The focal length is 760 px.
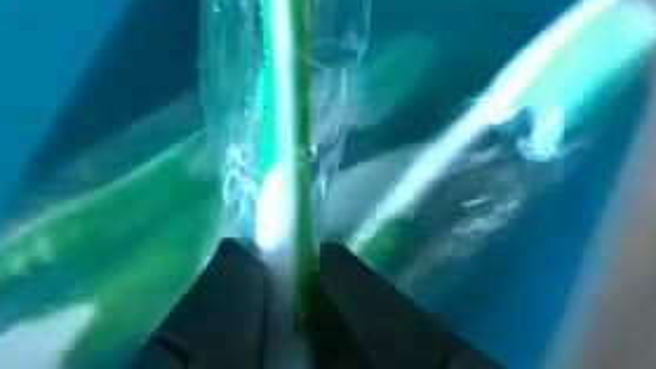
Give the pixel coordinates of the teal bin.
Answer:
(64, 132)

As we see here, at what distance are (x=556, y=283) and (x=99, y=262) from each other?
9.0 centimetres

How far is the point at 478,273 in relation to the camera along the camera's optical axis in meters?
0.167

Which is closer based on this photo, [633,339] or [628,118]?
[628,118]

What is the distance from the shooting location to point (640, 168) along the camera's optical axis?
0.738 feet

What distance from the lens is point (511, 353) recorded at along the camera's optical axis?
15.6 cm

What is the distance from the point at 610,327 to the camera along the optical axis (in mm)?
222

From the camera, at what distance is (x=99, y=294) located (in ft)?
0.469

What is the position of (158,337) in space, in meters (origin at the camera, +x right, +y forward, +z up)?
(-0.017, 0.075, -0.015)

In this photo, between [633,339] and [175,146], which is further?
[633,339]

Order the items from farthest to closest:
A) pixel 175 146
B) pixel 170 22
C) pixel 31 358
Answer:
pixel 170 22
pixel 175 146
pixel 31 358

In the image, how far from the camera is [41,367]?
0.134m

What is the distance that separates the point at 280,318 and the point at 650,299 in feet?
0.509

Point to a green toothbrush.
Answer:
(273,83)

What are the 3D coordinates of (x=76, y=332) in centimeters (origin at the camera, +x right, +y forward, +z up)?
(-4.7, 13.9, -2.8)

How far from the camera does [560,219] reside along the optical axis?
16.5 centimetres

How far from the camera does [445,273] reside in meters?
0.166

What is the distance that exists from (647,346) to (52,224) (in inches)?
6.47

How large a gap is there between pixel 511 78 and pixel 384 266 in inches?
1.85
